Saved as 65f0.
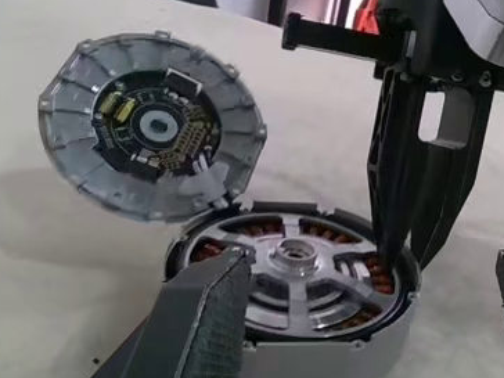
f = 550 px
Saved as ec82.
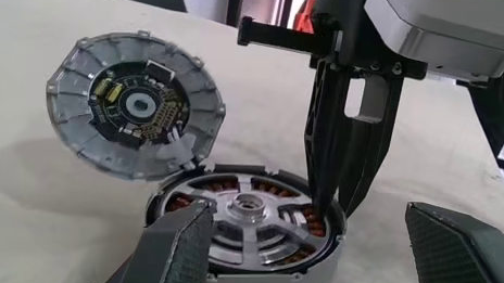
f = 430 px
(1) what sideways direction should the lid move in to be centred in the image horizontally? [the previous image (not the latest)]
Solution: right
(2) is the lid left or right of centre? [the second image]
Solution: left
